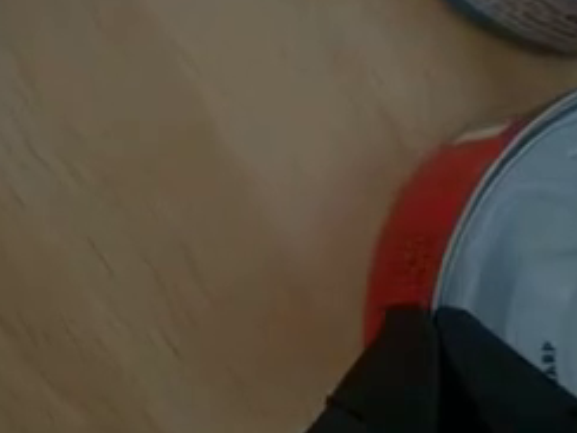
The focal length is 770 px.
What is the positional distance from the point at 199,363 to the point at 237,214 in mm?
24

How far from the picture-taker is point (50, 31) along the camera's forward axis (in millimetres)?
112

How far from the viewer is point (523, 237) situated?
115 millimetres

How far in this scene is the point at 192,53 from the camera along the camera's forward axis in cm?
11.7

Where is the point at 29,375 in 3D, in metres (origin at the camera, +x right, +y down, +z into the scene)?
(-0.037, 0.023, 0.114)

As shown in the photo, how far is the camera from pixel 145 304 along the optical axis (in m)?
0.118

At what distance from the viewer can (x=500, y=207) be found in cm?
11.4

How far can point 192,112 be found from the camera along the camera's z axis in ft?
0.385

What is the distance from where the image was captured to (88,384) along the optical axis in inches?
4.57

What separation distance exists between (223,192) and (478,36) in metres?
0.051

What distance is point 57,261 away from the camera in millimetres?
114

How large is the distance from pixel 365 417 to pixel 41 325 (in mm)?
61

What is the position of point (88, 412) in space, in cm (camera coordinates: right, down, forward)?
(-2.9, 2.9, 11.6)

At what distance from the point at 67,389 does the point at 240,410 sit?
0.084ft

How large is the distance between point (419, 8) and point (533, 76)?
2.5 centimetres

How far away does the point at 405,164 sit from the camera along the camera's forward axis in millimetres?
127

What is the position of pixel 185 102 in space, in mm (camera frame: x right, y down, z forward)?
(-15, -17, 117)
